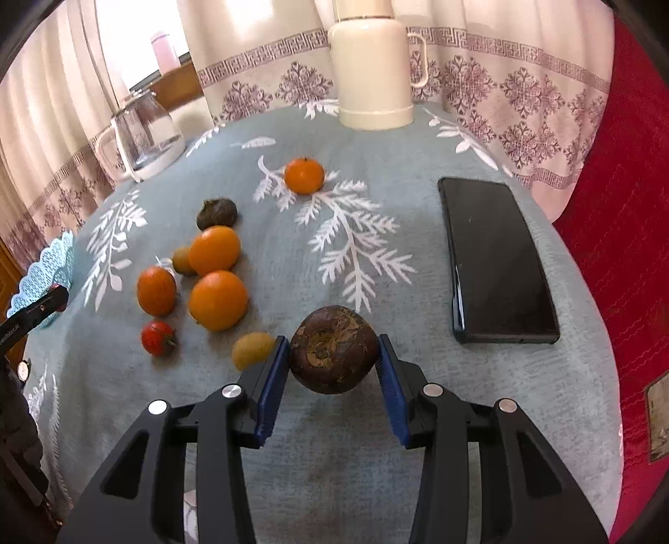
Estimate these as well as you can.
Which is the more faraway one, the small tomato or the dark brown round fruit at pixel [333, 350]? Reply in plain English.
The farther one is the small tomato.
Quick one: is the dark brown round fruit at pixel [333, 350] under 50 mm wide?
Yep.
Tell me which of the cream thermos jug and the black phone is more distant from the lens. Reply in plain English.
The cream thermos jug is the farther one.
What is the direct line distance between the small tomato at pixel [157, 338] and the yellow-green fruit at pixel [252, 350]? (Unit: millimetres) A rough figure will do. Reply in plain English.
Best guess: 81 mm.
